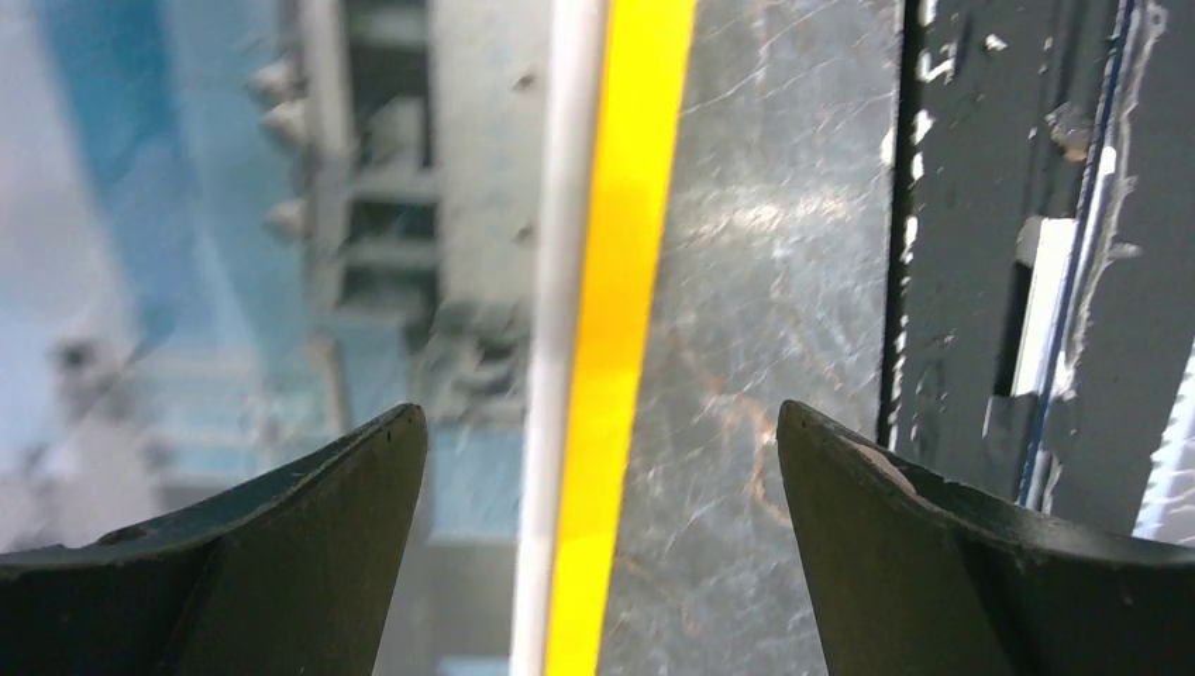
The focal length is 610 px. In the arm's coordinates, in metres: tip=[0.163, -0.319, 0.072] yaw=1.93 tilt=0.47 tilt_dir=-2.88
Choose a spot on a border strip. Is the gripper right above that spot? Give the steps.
Border strip: pixel (616, 337)
Going straight down, the gripper lands at: (592, 331)
Error right in the picture: about 0.007 m
Error up in the picture: about -0.003 m
Picture right, in the arm's axes = (cos(yaw), sin(yaw)) = (cos(1.93), sin(1.93)) = (-0.352, 0.936)
Picture up, in the arm's axes = (-sin(yaw), cos(yaw)) = (-0.936, -0.352)
Move = error right * picture right + error up * picture up = 0.007 * (-0.352, 0.936) + (-0.003) * (-0.936, -0.352) = (0.000, 0.008) m
Goal = tip + move = (0.163, -0.319) + (0.000, 0.008) = (0.163, -0.311) m
Length of the move = sqrt(0.000^2 + 0.008^2) = 0.008 m
Lined up (within 0.02 m)? 0.008 < 0.02, so yes
